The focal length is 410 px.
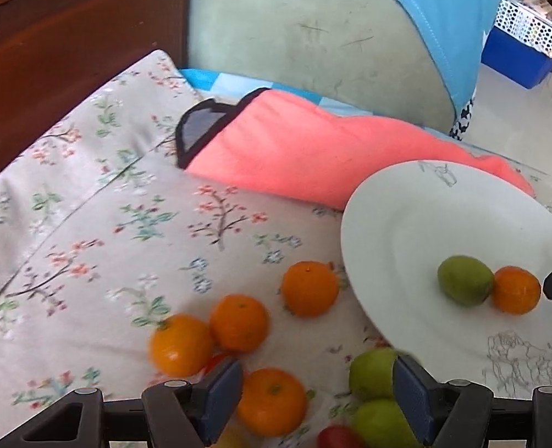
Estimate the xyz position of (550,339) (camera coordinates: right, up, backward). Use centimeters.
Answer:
(17.2, -7.0, -20.9)

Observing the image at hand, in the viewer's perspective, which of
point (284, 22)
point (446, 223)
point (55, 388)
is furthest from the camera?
point (284, 22)

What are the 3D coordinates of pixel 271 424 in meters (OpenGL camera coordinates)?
(-0.003, -0.086, -0.163)

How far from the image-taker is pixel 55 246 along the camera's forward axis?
0.246 m

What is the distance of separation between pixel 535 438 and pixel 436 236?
8.50 inches

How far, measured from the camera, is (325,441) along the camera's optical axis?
161mm

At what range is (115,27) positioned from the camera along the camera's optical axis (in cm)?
31.6

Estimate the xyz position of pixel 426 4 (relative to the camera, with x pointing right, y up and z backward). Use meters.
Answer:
(0.133, 0.211, -0.327)

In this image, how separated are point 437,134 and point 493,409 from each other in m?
0.365

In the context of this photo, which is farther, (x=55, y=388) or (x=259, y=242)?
(x=259, y=242)

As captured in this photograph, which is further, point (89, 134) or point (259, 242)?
point (89, 134)

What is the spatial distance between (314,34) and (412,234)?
0.828 feet

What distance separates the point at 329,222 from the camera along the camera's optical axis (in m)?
0.282

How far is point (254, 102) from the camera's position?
0.311m

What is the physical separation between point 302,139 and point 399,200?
84 mm

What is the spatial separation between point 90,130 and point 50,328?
0.522 ft

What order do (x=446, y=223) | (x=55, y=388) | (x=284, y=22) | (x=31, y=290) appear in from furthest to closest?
(x=284, y=22), (x=446, y=223), (x=31, y=290), (x=55, y=388)

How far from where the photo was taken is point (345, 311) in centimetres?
22.8

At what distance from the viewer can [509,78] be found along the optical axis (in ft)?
4.977

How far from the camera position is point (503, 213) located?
0.291m

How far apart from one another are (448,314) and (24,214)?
0.280 meters

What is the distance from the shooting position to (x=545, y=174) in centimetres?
37.4
